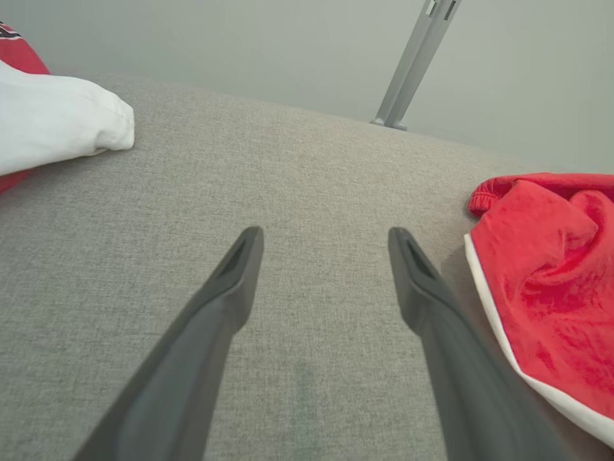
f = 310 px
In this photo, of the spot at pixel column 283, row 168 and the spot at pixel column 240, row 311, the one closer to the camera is the spot at pixel column 240, row 311.
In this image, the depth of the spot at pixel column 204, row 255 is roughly 19.1 cm.
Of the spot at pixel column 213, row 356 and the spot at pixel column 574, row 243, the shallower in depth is the spot at pixel column 213, row 356.
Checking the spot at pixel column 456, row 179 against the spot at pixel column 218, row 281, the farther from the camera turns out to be the spot at pixel column 456, row 179.
